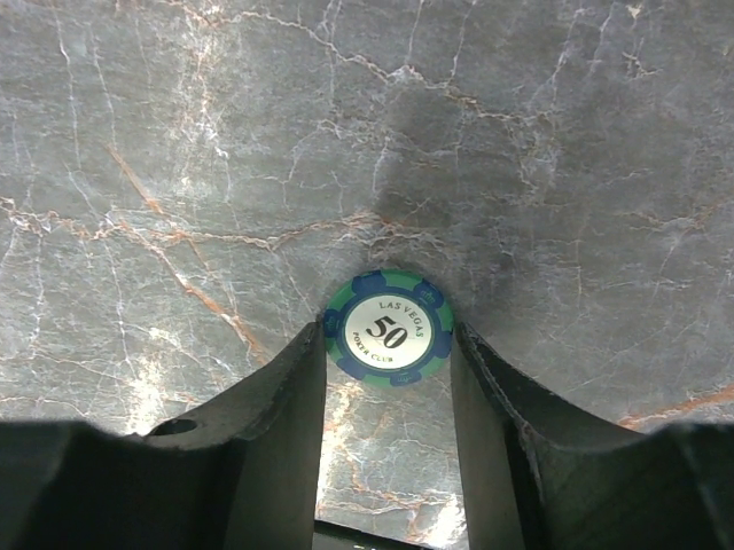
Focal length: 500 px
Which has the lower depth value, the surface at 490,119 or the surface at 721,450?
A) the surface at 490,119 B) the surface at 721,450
B
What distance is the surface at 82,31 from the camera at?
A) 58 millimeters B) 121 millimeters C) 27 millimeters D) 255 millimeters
B
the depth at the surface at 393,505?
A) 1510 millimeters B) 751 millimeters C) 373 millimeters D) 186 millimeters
D
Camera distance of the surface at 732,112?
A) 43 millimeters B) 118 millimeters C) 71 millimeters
B
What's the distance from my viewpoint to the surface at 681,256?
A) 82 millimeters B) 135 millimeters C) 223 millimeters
B
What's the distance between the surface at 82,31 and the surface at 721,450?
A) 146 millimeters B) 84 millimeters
A
